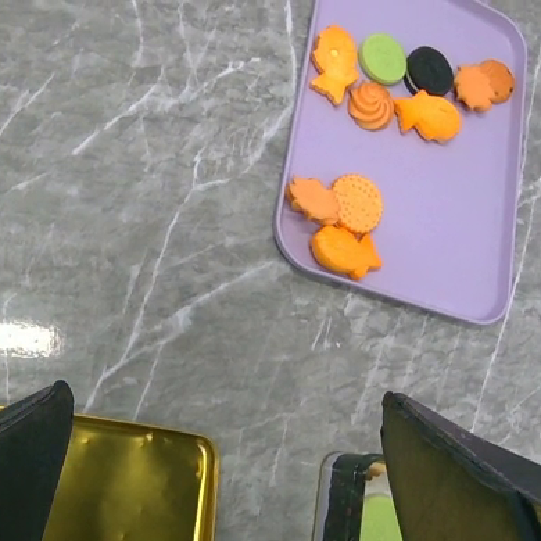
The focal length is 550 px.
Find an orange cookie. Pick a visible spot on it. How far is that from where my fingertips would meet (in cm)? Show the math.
Where the fingertips would meet: pixel (224, 401), depth ≈ 14.9 cm
Orange cookie: pixel (357, 194), depth ≈ 42.0 cm
Ahead = object depth - fingertip depth = 42.0 - 14.9 = 27.1 cm
Right of the fingertips ≈ 9.2 cm
Down from the fingertips ≈ -12.7 cm
Total distance = √(ahead² + right² + down²) = √(27.1² + 9.2² + (-12.7)²) = 31.3 cm
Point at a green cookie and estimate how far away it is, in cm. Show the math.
Pixel: (382, 56)
Edge pixels: (364, 40), (401, 77)
Size in the image = √((401 - 364)² + (77 - 40)²) = 52 px
Real size ≈ 4.4 cm
Depth = focal length × real size / size in the image = 550 × 4.4 / 52 = 46.5 cm
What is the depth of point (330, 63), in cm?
43.0
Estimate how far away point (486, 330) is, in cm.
46.5
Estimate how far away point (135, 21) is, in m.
0.390
